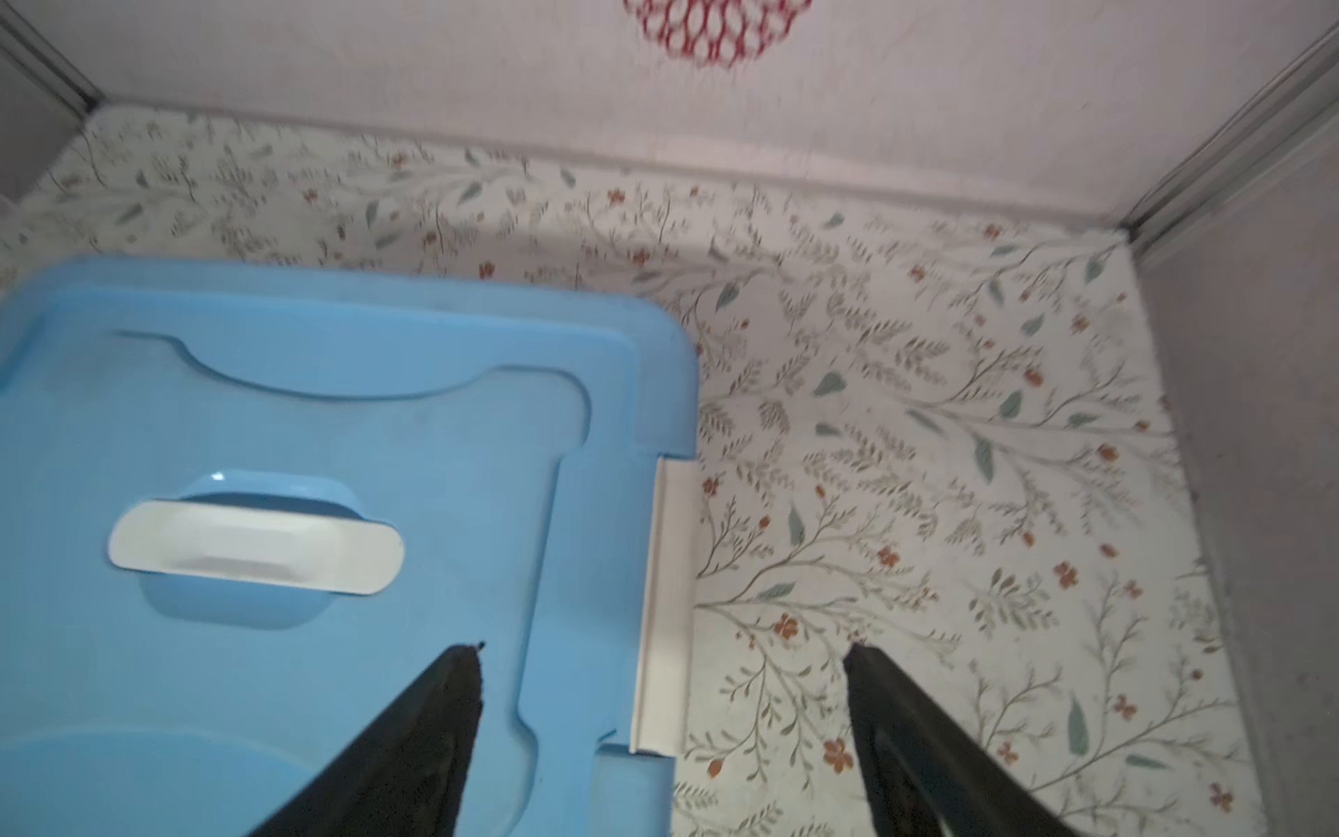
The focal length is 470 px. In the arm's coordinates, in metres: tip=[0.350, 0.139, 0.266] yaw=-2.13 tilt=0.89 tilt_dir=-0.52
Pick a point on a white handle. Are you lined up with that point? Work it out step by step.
White handle: at (188, 538)
Going straight down, the gripper lands at: (670, 655)
Gap right in the image ≈ -0.183 m
Gap up in the image ≈ 0.038 m
Image right, in the arm's axes = (cos(yaw), sin(yaw)) = (cos(-2.13), sin(-2.13)) = (-0.531, -0.848)
Image up, in the arm's axes = (-sin(yaw), cos(yaw)) = (0.848, -0.531)
Move = gap right × image right + gap up × image up = -0.183 × (-0.531, -0.848) + 0.038 × (0.848, -0.531) = (0.129, 0.135) m
Goal = tip + move = (0.350, 0.139) + (0.129, 0.135) = (0.479, 0.274) m
Distance to move = √(0.129² + 0.135²) = 0.187 m
Lined up (within 0.02 m)? 0.187 ≥ 0.02, so no
